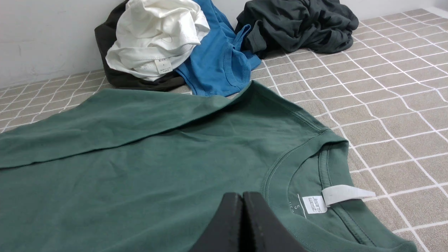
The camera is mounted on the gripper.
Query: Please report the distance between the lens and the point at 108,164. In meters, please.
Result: 0.417
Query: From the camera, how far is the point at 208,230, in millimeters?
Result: 87
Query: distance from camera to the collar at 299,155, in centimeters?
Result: 35.7
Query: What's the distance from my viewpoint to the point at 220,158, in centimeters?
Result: 38.7
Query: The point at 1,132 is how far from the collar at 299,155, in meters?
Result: 0.480
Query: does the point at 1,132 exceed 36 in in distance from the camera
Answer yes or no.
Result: no
